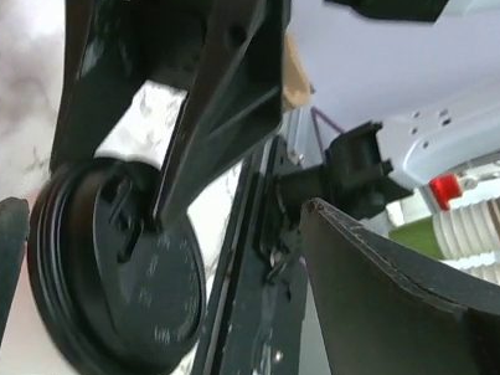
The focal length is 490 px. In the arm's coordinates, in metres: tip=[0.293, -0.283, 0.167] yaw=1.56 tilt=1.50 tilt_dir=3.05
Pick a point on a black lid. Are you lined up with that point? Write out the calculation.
Black lid: at (118, 286)
Spot straight below the gripper: (106, 232)
Error right in the image ≈ 0.008 m
Error up in the image ≈ -0.015 m
Image right, in the arm's axes = (cos(yaw), sin(yaw)) = (cos(1.56), sin(1.56)) = (0.011, 1.000)
Image up, in the arm's axes = (-sin(yaw), cos(yaw)) = (-1.000, 0.011)
Move = error right × image right + error up × image up = 0.008 × (0.011, 1.000) + (-0.015) × (-1.000, 0.011) = (0.015, 0.008) m
Target = tip + move = (0.293, -0.283) + (0.015, 0.008) = (0.308, -0.275) m
Distance to move = √(0.015² + 0.008²) = 0.017 m
Lined up (within 0.02 m)? 0.017 < 0.02, so yes
